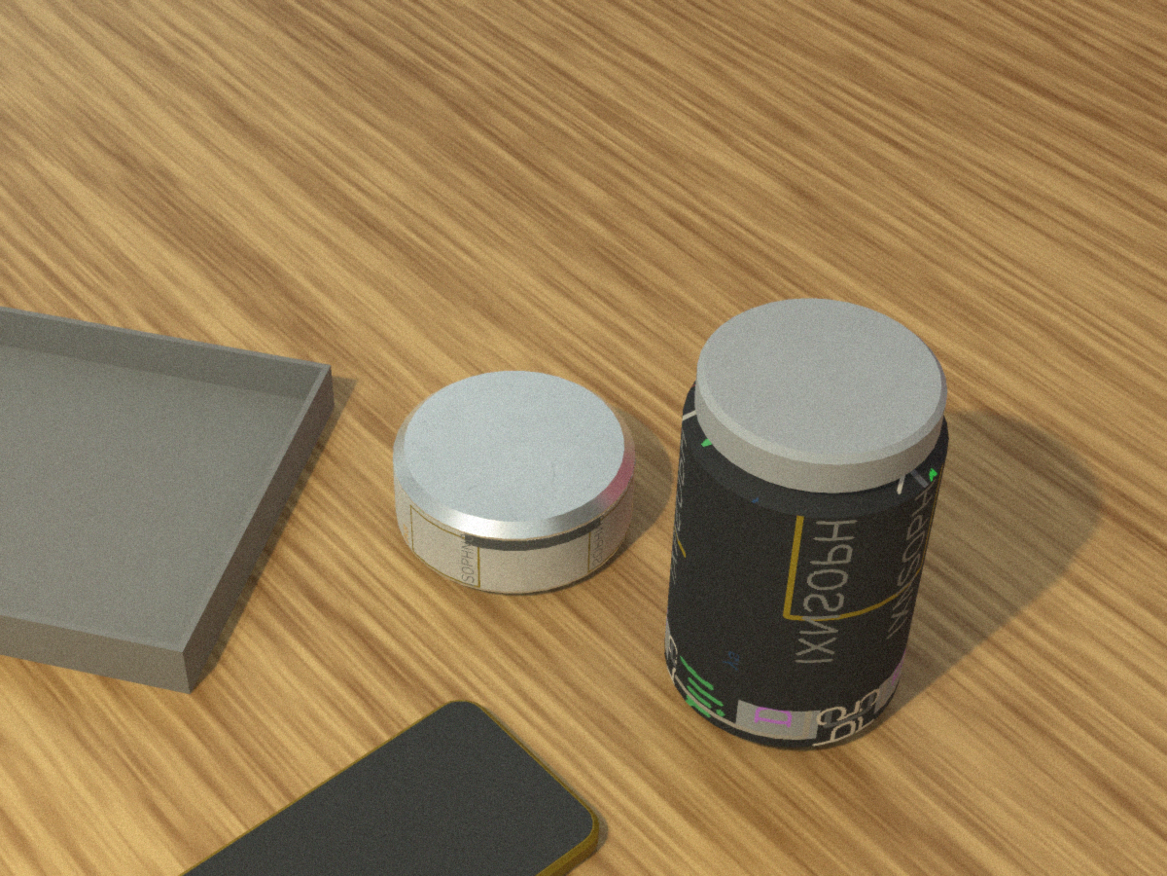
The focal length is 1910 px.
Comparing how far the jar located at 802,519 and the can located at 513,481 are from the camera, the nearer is the jar.
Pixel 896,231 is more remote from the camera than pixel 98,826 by 23.2 centimeters.
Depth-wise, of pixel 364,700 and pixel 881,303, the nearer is pixel 364,700.
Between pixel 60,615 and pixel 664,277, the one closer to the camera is pixel 60,615.
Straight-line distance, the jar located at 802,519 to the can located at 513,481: 14.3 centimeters.
